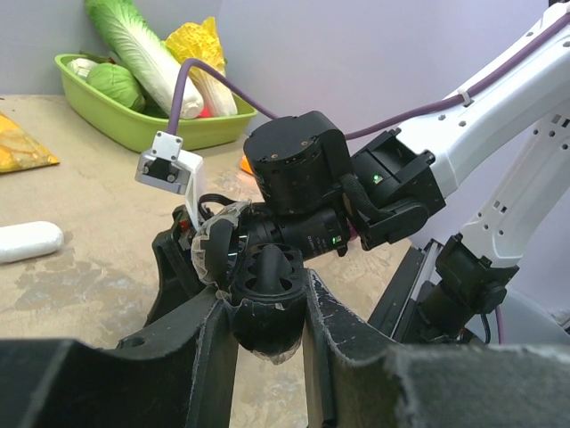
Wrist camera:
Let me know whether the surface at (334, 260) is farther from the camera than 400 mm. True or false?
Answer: True.
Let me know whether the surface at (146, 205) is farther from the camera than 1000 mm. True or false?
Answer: False.
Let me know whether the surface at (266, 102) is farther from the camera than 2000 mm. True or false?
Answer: False.
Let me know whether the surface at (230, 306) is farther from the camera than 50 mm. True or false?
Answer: True.
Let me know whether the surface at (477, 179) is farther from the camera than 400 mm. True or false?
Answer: True.
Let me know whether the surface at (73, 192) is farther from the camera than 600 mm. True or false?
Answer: False.
